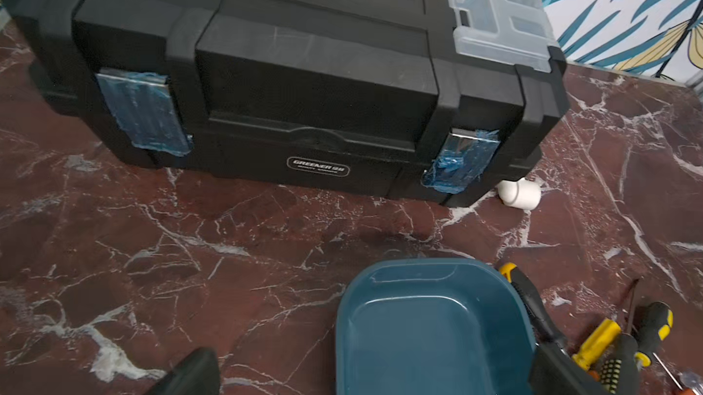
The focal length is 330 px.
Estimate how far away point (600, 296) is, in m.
0.383
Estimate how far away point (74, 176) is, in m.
0.315
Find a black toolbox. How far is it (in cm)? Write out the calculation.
Pixel: (249, 44)
Edges: (3, 2), (561, 77)
Apparent size = sqrt((561 - 3)**2 + (77 - 2)**2) = 563 px
Physical size ~ 37.6 cm
Distance from the camera = focal length * physical size / apparent size = 330 * 37.6 / 563 = 22.0 cm
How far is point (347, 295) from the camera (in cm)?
25.2
